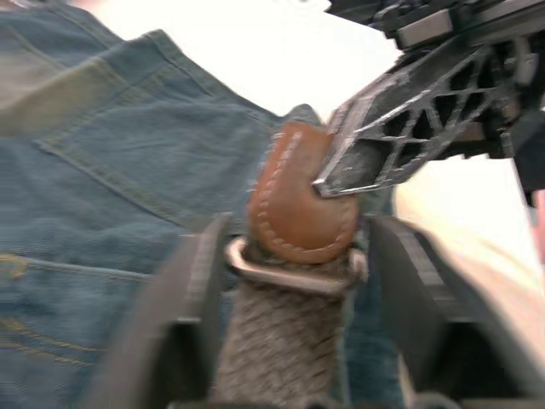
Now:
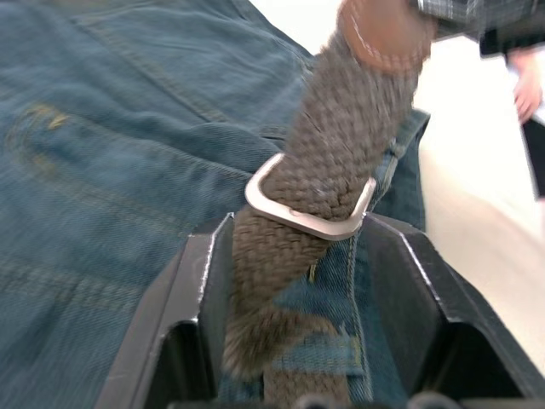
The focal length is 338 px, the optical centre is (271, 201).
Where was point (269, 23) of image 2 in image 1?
[233, 93]
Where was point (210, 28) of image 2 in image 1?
[174, 116]
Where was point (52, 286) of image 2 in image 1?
out of view
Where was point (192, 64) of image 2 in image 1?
[157, 163]
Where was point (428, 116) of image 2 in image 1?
hidden
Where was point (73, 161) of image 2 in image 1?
[39, 312]
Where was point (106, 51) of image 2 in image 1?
[70, 171]
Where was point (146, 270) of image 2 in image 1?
out of view
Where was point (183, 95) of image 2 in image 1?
[150, 202]
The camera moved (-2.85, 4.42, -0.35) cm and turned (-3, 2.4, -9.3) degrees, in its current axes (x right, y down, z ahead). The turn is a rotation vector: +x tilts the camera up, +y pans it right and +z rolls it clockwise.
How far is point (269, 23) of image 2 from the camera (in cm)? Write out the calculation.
In image 1: (233, 93)
Lens distortion: small
With the camera's turn undone = (233, 93) rotated by (3, -2.4, 9.3) degrees = (238, 67)
Parallax in y = 67 - 23 = 44 px
Pixels from centre = 67 - 201 = -134 px
Depth = (focal length * move down - pixels from centre * move ahead) / parallax = (338 * 4.42 - (-134) * (-0.35)) / 44 = (1493.96 - 46.9) / 44 = 1447.06 / 44 = 32.9 cm
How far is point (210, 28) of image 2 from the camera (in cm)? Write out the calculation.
In image 1: (174, 116)
Lens distortion: small
With the camera's turn undone = (174, 116) rotated by (3, -2.4, 9.3) degrees = (174, 80)
Parallax in y = 80 - 28 = 52 px
Pixels from centre = 80 - 201 = -121 px
Depth = (focal length * move down - pixels from centre * move ahead) / parallax = (338 * 4.42 - (-121) * (-0.35)) / 52 = (1493.96 - 42.35) / 52 = 1451.61 / 52 = 27.9 cm
